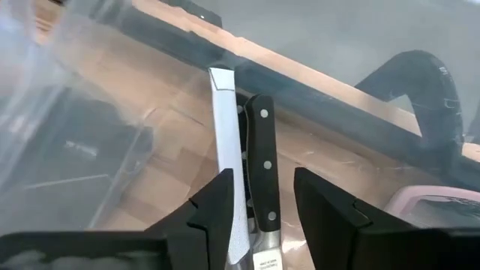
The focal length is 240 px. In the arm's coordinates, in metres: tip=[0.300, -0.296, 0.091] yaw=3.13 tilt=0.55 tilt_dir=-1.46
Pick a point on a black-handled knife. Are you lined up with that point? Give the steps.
Black-handled knife: pixel (262, 162)
Spot straight below the gripper: (266, 177)
Offset right in the image ~ -0.003 m
Offset up in the image ~ 0.011 m
Image right, in the arm's axes = (cos(yaw), sin(yaw)) = (cos(3.13), sin(3.13)) = (-1.000, 0.012)
Image up, in the arm's axes = (-sin(yaw), cos(yaw)) = (-0.012, -1.000)
Move = offset right * image right + offset up * image up = -0.003 * (-1.000, 0.012) + 0.011 * (-0.012, -1.000) = (0.003, -0.011) m
Target = tip + move = (0.300, -0.296) + (0.003, -0.011) = (0.303, -0.307) m
Length of the move = sqrt(0.003**2 + (-0.011)**2) = 0.011 m
Lined up (within 0.02 m)? 0.011 < 0.02, so yes
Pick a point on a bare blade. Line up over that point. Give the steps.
Bare blade: pixel (223, 142)
Spot straight below the gripper: (266, 177)
Offset right in the image ~ -0.026 m
Offset up in the image ~ 0.022 m
Image right, in the arm's axes = (cos(yaw), sin(yaw)) = (cos(3.13), sin(3.13)) = (-1.000, 0.012)
Image up, in the arm's axes = (-sin(yaw), cos(yaw)) = (-0.012, -1.000)
Move = offset right * image right + offset up * image up = -0.026 * (-1.000, 0.012) + 0.022 * (-0.012, -1.000) = (0.026, -0.022) m
Target = tip + move = (0.300, -0.296) + (0.026, -0.022) = (0.326, -0.318) m
Length of the move = sqrt(0.026**2 + (-0.022)**2) = 0.034 m
Already lined up (within 0.02 m)? 0.034 >= 0.02, so no
